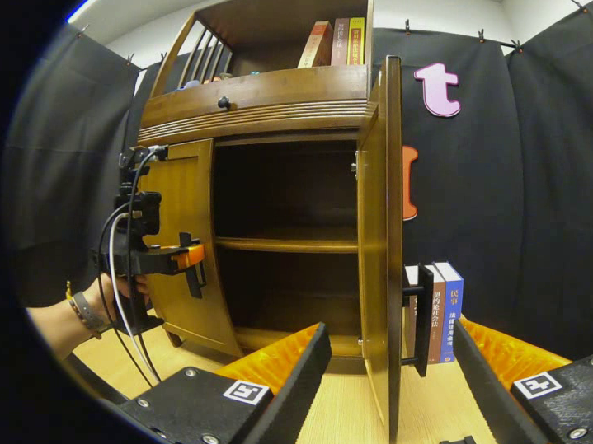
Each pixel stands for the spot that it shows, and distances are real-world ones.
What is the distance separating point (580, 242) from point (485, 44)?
1085 millimetres

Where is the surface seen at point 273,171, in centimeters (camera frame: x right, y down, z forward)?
(-7.6, -17.3, 80.9)

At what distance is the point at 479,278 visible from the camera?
2.672 feet

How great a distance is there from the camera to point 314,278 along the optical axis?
838 millimetres

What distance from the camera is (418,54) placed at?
2.682 feet

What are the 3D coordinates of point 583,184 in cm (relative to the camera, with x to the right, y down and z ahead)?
(89.3, -12.2, 45.3)

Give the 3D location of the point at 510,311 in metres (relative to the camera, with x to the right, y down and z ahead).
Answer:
(0.833, 0.462, 0.768)

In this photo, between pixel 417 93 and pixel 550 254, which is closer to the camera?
pixel 550 254

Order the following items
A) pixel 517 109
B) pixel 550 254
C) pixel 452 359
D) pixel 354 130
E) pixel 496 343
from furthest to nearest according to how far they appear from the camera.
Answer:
pixel 517 109 > pixel 550 254 > pixel 452 359 > pixel 354 130 > pixel 496 343

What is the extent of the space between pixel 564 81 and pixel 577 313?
996 mm

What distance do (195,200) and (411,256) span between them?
2.478 ft

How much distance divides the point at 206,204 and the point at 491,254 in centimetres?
96.5

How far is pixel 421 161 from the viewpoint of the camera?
85.1 centimetres

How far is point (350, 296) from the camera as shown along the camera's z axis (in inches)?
31.56

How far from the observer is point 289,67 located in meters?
0.817

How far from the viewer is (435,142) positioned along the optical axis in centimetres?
82.8

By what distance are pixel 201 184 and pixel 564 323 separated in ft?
3.951

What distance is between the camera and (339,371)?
565 mm

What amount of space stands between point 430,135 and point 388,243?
2.894ft

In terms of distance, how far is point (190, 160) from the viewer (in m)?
0.523

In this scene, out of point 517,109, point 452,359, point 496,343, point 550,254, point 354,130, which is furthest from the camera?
point 517,109

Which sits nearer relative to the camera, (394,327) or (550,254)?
(394,327)
